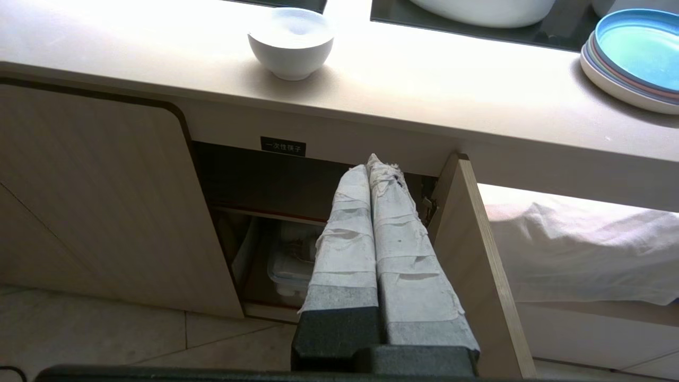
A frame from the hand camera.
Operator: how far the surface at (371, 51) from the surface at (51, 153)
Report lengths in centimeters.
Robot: 55.0
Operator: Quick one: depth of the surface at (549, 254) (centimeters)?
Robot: 76.6
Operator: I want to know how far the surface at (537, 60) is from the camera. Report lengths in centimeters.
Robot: 57.9
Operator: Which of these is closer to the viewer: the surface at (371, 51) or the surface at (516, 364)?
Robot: surface at (516, 364)
